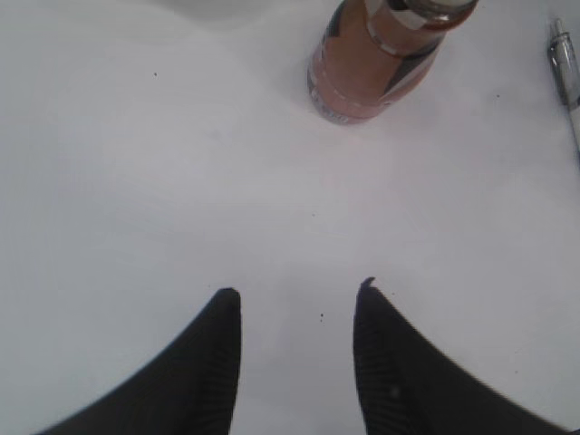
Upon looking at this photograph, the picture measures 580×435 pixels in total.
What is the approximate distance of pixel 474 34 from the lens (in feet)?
1.027

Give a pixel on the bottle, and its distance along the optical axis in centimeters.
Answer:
[372, 63], 20.6 centimeters

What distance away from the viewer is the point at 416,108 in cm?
30.7

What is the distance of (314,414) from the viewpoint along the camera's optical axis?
29.5 cm

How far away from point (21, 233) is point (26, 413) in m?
0.110

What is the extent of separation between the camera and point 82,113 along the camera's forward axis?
28.2 cm

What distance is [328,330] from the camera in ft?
0.976

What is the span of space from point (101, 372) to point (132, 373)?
1.9 centimetres

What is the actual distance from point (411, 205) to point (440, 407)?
248mm

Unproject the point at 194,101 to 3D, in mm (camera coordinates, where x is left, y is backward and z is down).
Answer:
(62, -290, -65)

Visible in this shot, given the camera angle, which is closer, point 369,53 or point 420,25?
point 420,25

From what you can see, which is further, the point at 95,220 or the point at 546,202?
the point at 546,202

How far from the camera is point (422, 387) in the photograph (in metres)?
0.074

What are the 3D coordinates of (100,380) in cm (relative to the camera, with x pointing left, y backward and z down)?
(11.8, -28.0, 11.1)

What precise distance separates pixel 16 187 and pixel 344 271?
0.700 ft

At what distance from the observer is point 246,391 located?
29.0 cm

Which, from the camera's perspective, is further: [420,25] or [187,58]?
[187,58]

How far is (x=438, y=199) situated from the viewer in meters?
0.308
